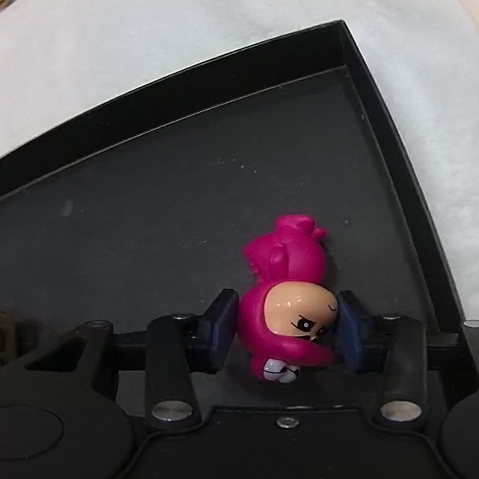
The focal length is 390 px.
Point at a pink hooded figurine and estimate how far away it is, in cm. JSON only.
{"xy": [286, 312], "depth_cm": 12.0}
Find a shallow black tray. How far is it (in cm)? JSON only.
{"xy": [124, 217], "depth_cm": 20.3}
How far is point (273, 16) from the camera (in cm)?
23.4
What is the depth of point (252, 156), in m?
0.20
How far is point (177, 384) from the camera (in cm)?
6.6
